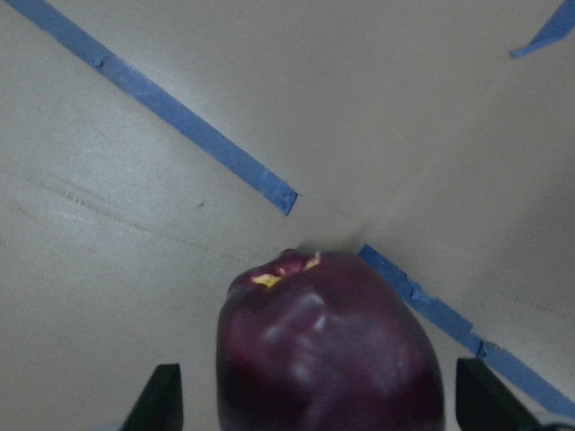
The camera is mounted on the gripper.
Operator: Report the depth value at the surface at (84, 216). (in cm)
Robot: About 19.2 cm.
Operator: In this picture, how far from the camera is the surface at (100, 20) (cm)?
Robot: About 18.0 cm.
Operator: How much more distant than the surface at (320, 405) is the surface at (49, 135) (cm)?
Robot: About 5.5 cm.
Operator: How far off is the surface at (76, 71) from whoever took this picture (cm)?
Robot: About 18.3 cm.
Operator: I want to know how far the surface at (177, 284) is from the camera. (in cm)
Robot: About 19.5 cm.
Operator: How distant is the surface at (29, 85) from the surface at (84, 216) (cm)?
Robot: About 5.8 cm.
